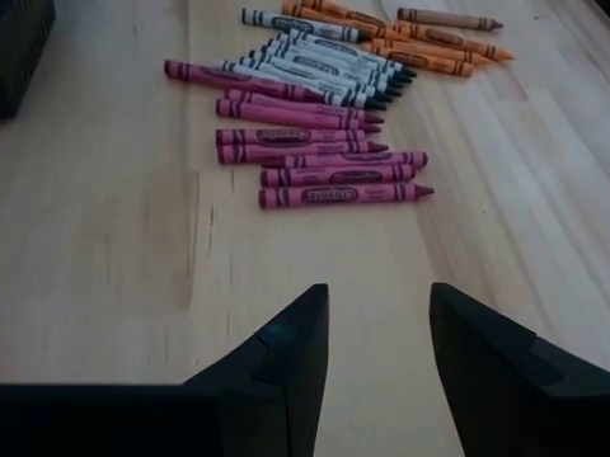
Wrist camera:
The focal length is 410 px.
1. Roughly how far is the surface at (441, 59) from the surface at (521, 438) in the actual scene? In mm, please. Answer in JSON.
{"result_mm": 273}
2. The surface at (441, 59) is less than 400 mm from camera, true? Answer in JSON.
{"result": true}
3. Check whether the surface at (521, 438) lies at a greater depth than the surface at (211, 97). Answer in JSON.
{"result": false}
